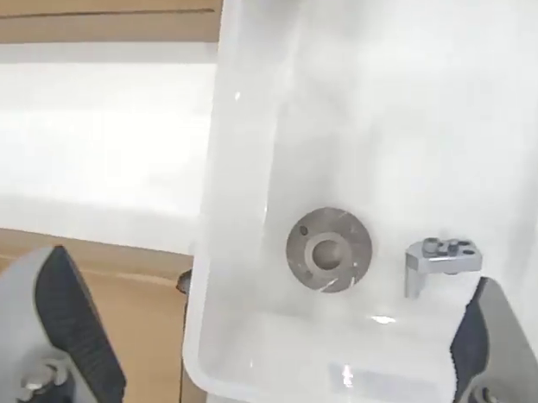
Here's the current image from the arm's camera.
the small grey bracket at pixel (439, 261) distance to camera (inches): 9.4
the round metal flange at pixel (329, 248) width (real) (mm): 54
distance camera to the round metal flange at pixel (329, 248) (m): 0.267
